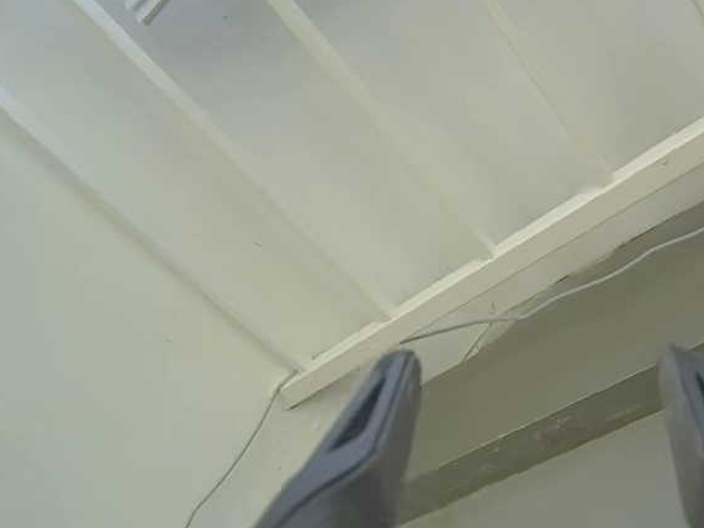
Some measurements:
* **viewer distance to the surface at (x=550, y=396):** 79.0 centimeters.
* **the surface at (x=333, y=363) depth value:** 99.1 centimeters.
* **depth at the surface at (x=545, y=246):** 78.2 centimeters.
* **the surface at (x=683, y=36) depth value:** 81.1 centimeters.
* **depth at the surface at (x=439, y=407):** 100.3 centimeters.
